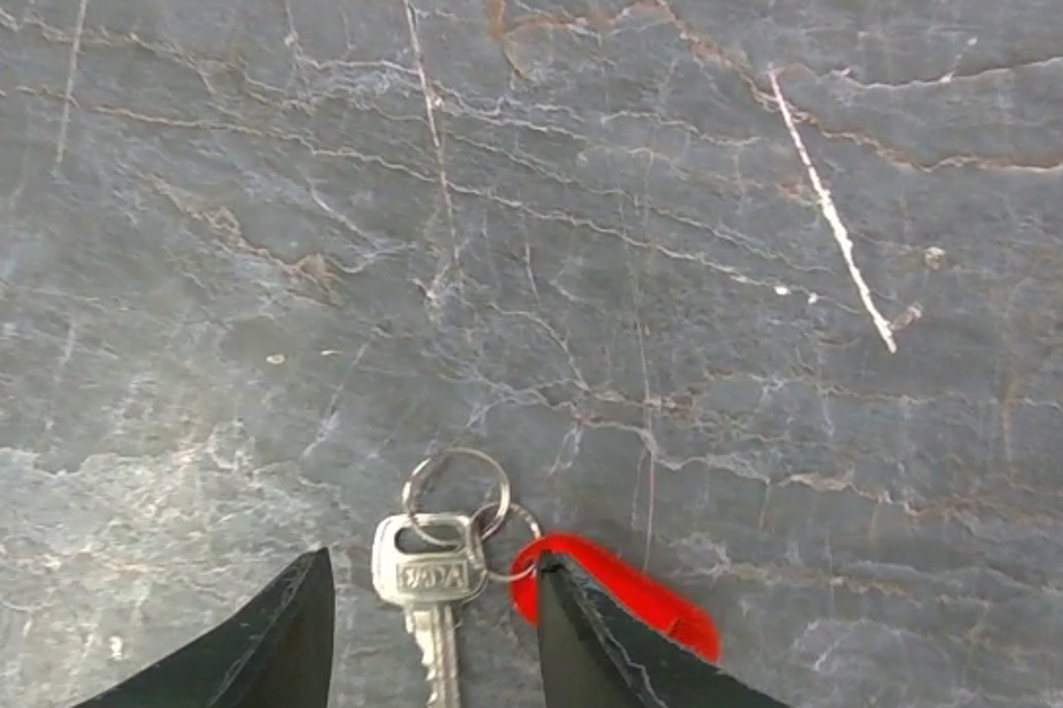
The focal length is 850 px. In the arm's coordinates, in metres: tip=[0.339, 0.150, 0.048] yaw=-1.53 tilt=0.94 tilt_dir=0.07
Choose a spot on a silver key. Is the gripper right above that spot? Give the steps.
Silver key: at (432, 579)
Going straight down, the gripper lands at: (441, 558)
Gap right in the image ~ -0.002 m
Gap up in the image ~ -0.005 m
Image right, in the arm's axes = (cos(yaw), sin(yaw)) = (cos(-1.53), sin(-1.53)) = (0.041, -0.999)
Image up, in the arm's axes = (-sin(yaw), cos(yaw)) = (0.999, 0.041)
Move = gap right * image right + gap up * image up = -0.002 * (0.041, -0.999) + (-0.005) * (0.999, 0.041) = (-0.005, 0.002) m
New position = tip + move = (0.339, 0.150) + (-0.005, 0.002) = (0.334, 0.152) m
Length of the move = sqrt((-0.005)**2 + 0.002**2) = 0.005 m
Lined up (within 0.02 m)? 0.005 < 0.02, so yes
